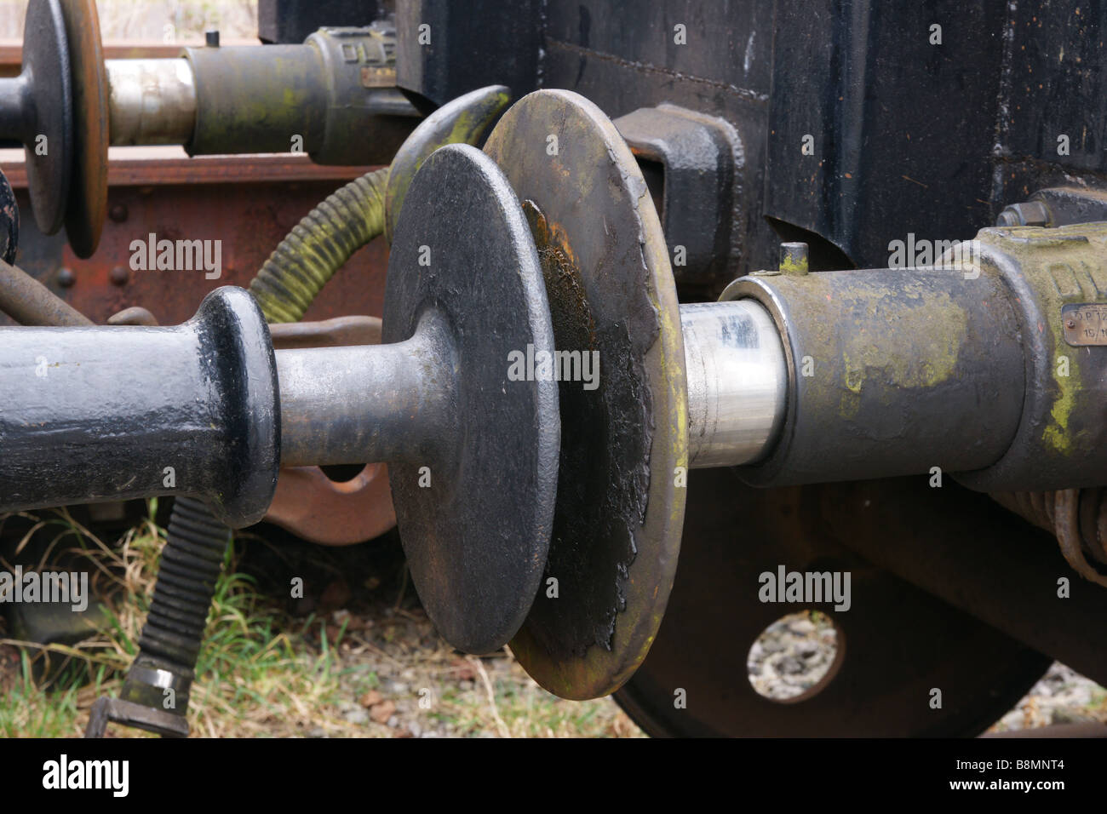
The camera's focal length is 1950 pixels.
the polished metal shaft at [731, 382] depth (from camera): 5 feet.
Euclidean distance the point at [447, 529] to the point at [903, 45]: 2 feet.
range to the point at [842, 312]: 5 feet.
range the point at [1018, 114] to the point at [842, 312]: 1 foot.
